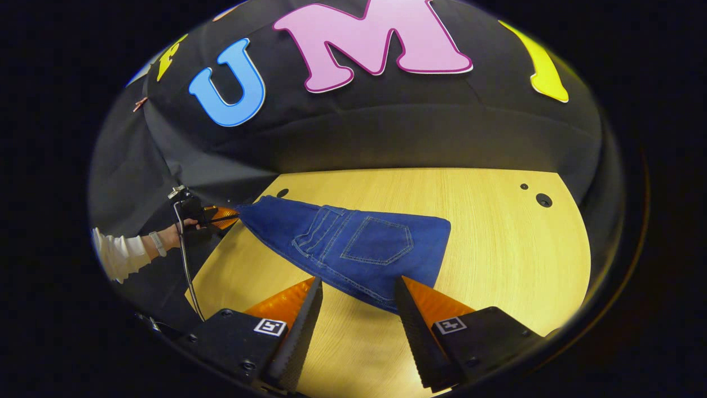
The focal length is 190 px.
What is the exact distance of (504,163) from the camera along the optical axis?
38.3cm

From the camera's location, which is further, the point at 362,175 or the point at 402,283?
the point at 362,175

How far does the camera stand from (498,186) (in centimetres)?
37.2

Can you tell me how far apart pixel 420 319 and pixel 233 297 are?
1.784 feet

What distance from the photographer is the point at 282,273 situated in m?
0.391

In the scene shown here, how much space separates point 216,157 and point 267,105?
0.506 metres

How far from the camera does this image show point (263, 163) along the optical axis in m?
0.698

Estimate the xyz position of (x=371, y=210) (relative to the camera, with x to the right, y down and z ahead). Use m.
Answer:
(0.047, 0.035, 0.476)

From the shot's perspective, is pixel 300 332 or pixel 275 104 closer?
pixel 300 332

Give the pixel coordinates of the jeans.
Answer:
[357, 248]

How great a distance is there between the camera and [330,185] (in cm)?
63.0

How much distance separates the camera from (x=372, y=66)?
0.886 feet

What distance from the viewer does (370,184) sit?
559 millimetres

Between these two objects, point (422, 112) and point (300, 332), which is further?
point (422, 112)

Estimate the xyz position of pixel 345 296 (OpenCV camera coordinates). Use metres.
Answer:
(-0.016, 0.216, 0.306)

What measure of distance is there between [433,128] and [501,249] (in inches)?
13.78

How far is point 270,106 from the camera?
0.414 m

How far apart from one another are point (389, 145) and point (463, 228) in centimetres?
31.5
